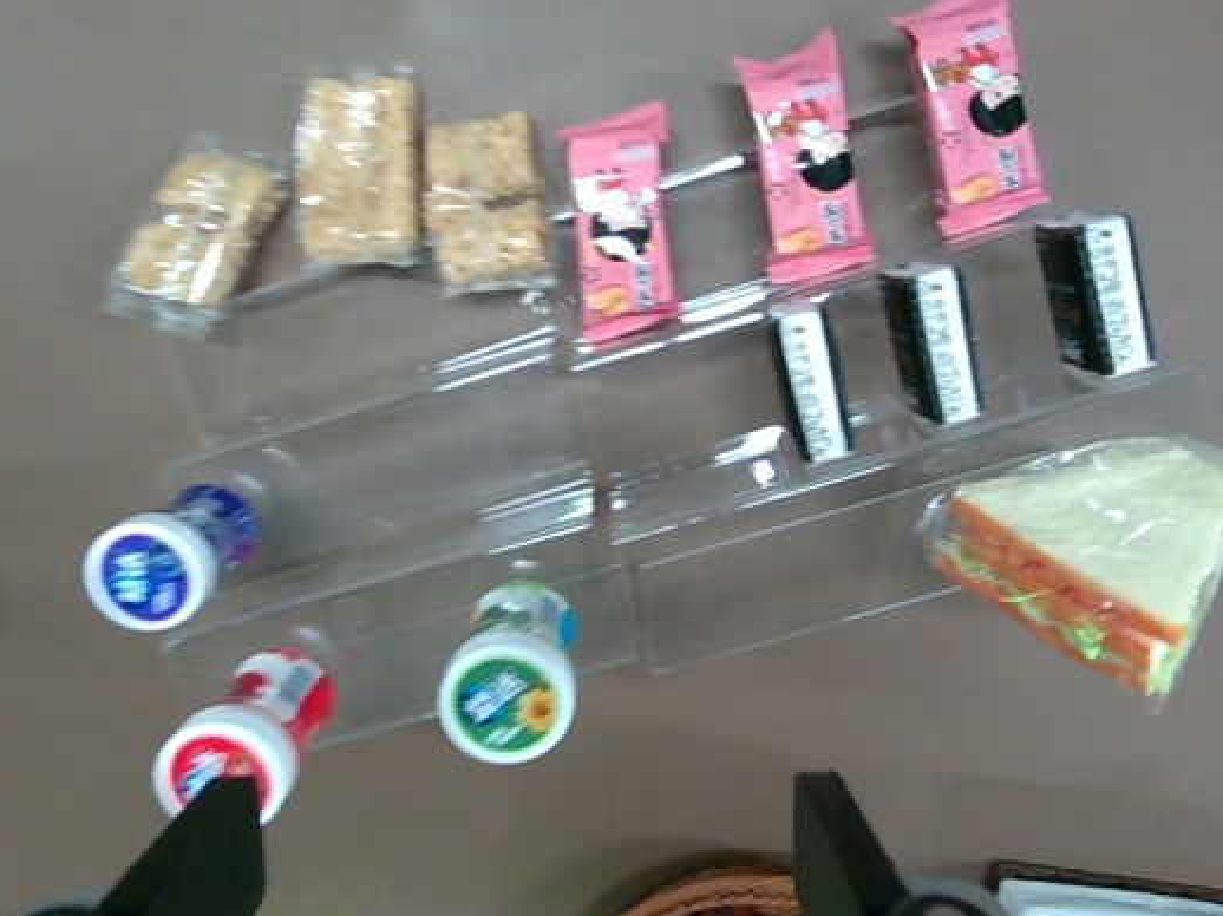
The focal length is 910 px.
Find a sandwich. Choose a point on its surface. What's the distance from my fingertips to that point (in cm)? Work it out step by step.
Where the fingertips would meet: pixel (536, 783), depth: about 15.5 cm
Sandwich: pixel (1106, 541), depth: about 37.2 cm
Ahead = object depth - fingertip depth = 37.2 - 15.5 = 21.7 cm
Right of the fingertips: about 22.0 cm
Down from the fingertips: about -2.4 cm
Total distance = sqrt(ahead^2 + right^2 + down^2) = sqrt(21.7^2 + 22.0^2 + (-2.4)^2) = 31.0 cm
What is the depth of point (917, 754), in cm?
62.9
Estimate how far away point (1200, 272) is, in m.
0.553
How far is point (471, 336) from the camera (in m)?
0.572
